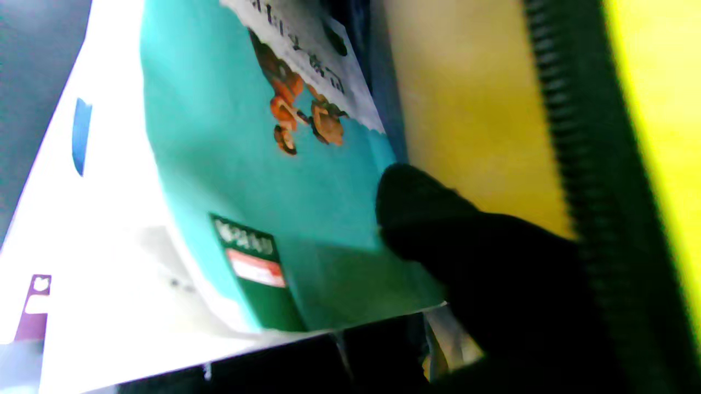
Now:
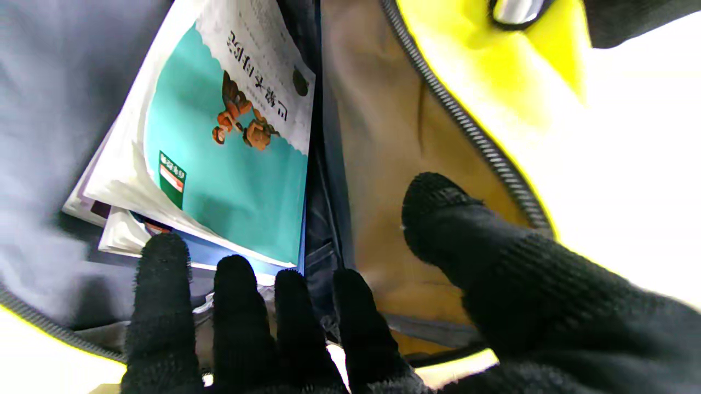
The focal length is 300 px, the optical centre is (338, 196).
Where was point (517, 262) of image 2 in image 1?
on the gripper
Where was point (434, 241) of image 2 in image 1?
on the gripper
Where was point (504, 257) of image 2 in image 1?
on the gripper
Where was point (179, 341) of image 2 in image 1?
on the gripper
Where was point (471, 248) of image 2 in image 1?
on the gripper
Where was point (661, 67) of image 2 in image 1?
out of view
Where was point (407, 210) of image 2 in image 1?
on the gripper
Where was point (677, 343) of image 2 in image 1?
on the gripper
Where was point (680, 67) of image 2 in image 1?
out of view
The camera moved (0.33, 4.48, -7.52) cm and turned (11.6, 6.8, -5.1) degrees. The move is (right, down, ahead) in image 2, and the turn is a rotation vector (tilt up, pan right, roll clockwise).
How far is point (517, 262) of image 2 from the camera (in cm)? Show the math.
In image 1: it moves with the camera, so can't triangulate
Estimated depth ≈ 6.2 cm
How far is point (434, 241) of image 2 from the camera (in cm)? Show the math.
In image 1: it moves with the camera, so can't triangulate
Estimated depth ≈ 7.7 cm
